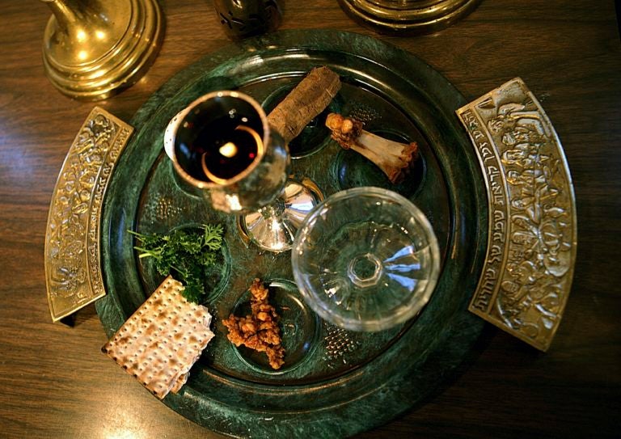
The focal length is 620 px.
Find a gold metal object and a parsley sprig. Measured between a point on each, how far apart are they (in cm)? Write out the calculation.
Gold metal object: at (522, 213), depth ≈ 46.3 cm
Parsley sprig: at (183, 255), depth ≈ 49.6 cm
Gap across the image ≈ 26.0 cm
Depth gap = 49.6 - 46.3 = 3.3 cm
Total distance = sqrt(gap across the image^2 + depth gap^2) = sqrt(26.0^2 + 3.3^2) = 26.2 cm
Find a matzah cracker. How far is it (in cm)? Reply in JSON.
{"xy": [162, 339], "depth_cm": 48.4}
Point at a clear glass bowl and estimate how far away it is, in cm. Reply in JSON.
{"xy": [365, 259], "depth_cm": 48.4}
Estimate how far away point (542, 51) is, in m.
0.500
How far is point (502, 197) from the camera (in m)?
0.467
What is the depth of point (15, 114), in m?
0.591
